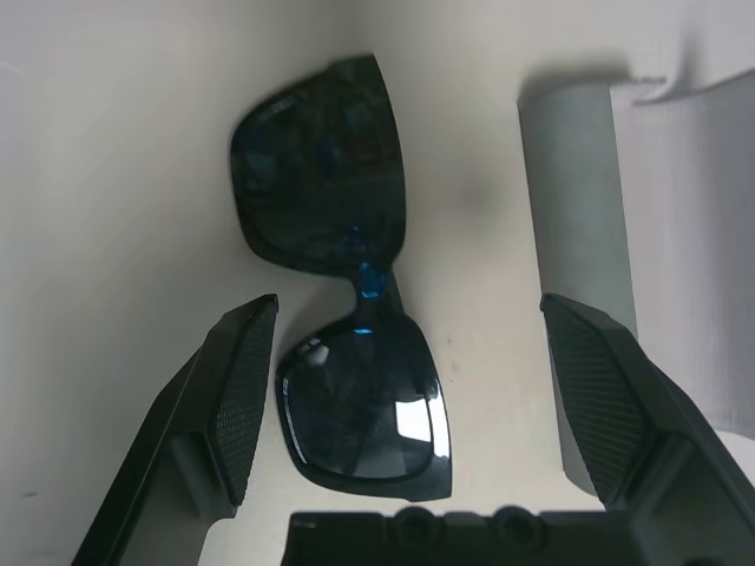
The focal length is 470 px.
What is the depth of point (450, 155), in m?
0.18
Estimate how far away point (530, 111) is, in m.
0.18
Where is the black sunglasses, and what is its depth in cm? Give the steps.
Pixel: (343, 272)
Edges: (301, 80), (374, 496)
Size in pixels = sqrt((374 - 301)^2 + (496 - 80)^2) = 422 px
Real size: about 14.5 cm
Depth = focal length * real size / size in pixels = 470 * 14.5 / 422 = 16.1 cm
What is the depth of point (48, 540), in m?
0.14
